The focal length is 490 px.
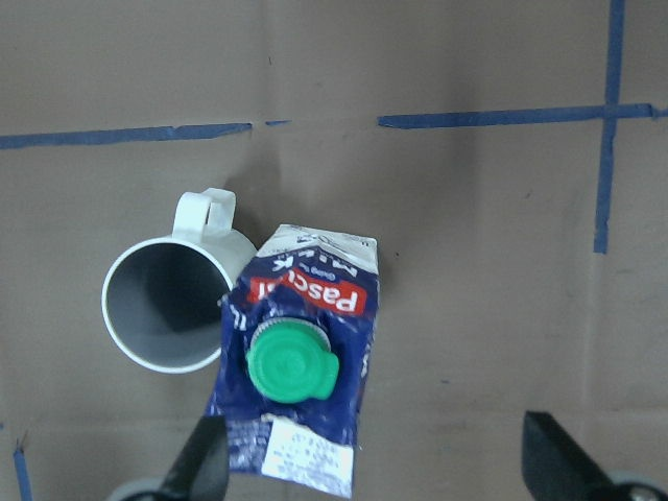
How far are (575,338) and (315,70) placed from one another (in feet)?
0.95

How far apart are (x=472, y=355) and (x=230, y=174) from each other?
0.24 meters

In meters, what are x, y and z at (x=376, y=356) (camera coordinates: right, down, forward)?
(0.032, 0.086, 0.394)

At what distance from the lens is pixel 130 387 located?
40.8 centimetres

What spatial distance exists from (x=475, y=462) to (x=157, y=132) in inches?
14.60

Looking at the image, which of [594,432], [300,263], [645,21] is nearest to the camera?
[300,263]

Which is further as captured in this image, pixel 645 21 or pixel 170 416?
pixel 170 416

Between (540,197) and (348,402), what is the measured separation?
0.802 ft

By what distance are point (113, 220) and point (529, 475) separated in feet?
1.13

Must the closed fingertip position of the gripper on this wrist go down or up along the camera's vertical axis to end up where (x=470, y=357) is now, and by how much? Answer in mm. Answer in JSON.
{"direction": "down", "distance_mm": 29}

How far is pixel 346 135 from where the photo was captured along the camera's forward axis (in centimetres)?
36.0

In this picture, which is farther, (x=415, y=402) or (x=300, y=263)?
(x=415, y=402)

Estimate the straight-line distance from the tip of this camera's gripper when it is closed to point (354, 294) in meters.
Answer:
0.07

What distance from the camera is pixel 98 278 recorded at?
1.274 ft

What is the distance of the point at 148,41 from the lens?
35.2 cm

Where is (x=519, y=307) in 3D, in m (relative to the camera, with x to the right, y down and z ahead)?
(0.144, 0.045, 0.382)

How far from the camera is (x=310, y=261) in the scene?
0.772 ft

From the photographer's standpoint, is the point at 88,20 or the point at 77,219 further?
the point at 77,219

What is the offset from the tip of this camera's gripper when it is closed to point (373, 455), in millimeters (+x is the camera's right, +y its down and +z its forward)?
(20, 116, 251)

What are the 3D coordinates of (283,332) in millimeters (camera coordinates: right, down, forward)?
(-21, 32, 190)

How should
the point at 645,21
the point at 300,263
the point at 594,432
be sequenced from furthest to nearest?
1. the point at 594,432
2. the point at 645,21
3. the point at 300,263

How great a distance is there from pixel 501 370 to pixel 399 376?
0.270 ft

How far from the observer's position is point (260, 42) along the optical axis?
35.0cm

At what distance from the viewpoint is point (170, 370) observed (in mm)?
294

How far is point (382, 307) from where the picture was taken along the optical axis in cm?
38.6

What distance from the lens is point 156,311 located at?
1.097ft

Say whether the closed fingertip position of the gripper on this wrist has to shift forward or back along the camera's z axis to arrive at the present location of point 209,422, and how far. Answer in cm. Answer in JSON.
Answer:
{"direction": "back", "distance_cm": 2.1}
